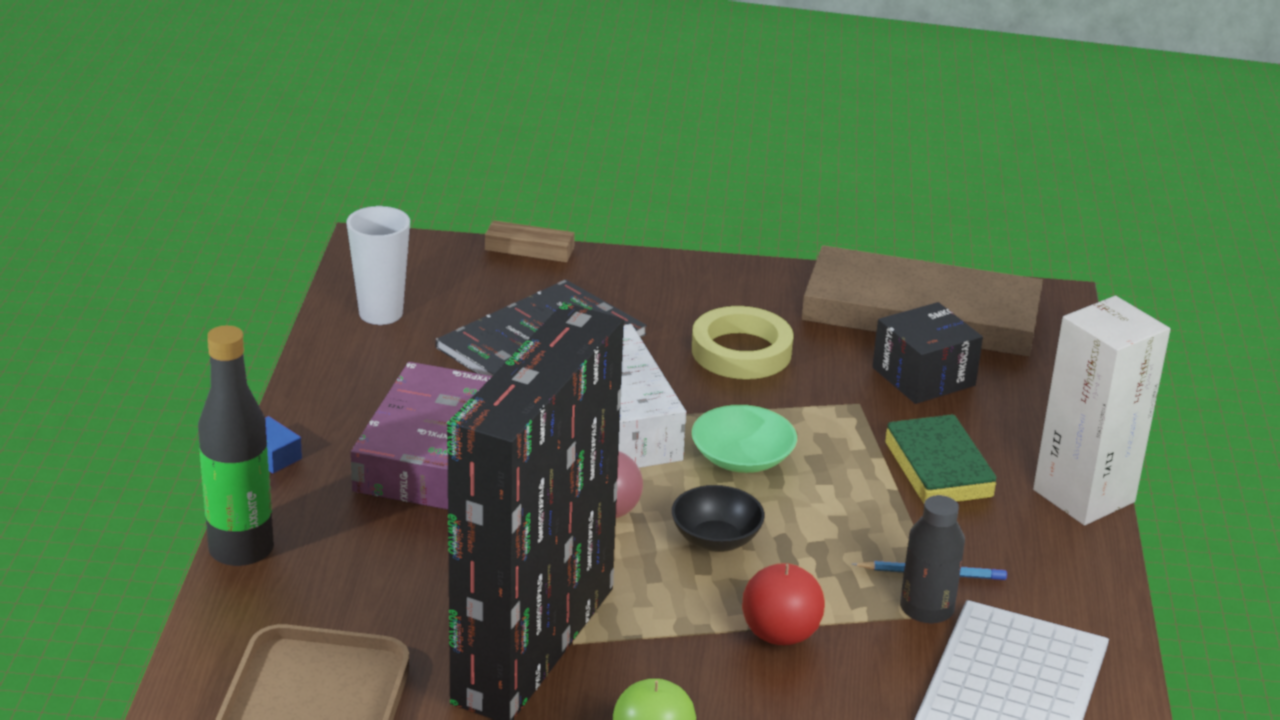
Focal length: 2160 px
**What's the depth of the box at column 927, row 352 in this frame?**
About 2.21 m.

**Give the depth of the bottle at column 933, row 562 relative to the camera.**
About 1.91 m.

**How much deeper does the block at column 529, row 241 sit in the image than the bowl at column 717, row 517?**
About 0.40 m.

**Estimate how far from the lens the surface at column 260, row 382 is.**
About 3.49 m.

